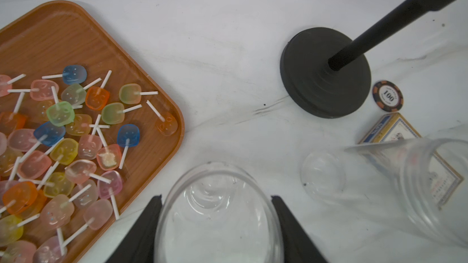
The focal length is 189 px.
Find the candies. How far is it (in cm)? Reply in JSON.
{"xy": [34, 167], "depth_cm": 17.7}
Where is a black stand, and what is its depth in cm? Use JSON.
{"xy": [325, 73], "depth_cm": 22.4}
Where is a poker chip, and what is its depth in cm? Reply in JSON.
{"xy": [388, 95], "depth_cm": 24.4}
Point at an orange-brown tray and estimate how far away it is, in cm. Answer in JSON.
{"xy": [53, 29], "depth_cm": 21.7}
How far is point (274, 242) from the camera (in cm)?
7.4
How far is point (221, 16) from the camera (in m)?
0.251
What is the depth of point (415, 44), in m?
0.276
